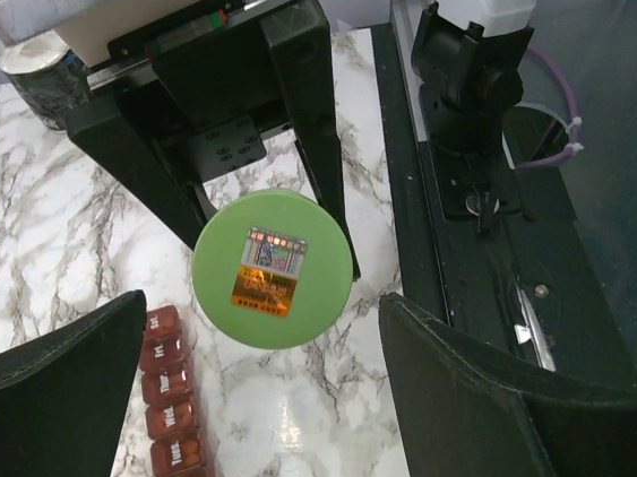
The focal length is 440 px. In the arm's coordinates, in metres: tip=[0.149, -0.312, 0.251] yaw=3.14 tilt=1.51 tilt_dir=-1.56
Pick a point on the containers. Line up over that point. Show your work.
Containers: at (173, 419)
Spot straight below the gripper: (261, 305)
Error right in the image ≈ -0.123 m
Error up in the image ≈ 0.025 m, after correcting for the viewing angle (in raw pixels, the point is below the landing spot)
Image right, in the arm's axes = (cos(yaw), sin(yaw)) = (cos(3.14), sin(3.14)) = (-1.000, 0.002)
Image up, in the arm's axes = (-sin(yaw), cos(yaw)) = (-0.002, -1.000)
Move = error right * image right + error up * image up = -0.123 * (-1.000, 0.002) + 0.025 * (-0.002, -1.000) = (0.123, -0.025) m
New position = tip + move = (0.149, -0.312) + (0.123, -0.025) = (0.272, -0.337) m
Distance to move = sqrt(0.123^2 + (-0.025)^2) = 0.126 m
Lined up before moving (within 0.02 m)? 0.126 >= 0.02, so no
